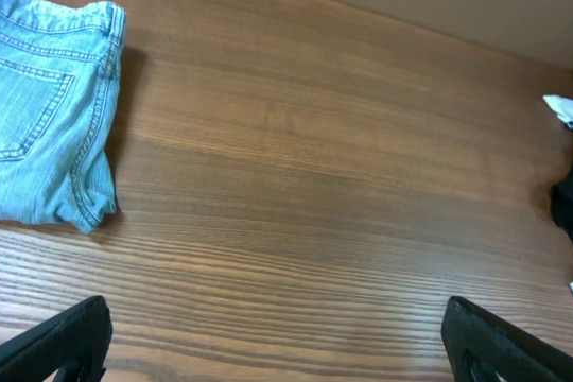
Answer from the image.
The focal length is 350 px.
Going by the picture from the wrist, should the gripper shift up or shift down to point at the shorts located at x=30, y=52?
Up.
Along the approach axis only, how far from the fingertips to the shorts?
About 337 millimetres.
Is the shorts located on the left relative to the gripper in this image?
Yes.
